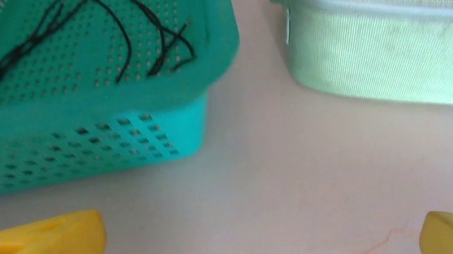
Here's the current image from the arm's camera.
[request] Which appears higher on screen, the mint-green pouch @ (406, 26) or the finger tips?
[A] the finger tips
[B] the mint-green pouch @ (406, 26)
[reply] B
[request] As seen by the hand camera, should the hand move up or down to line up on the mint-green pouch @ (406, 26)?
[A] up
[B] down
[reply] A
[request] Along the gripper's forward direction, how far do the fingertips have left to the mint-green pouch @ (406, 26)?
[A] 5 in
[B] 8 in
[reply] A
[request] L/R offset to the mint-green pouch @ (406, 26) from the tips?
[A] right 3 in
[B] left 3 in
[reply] A
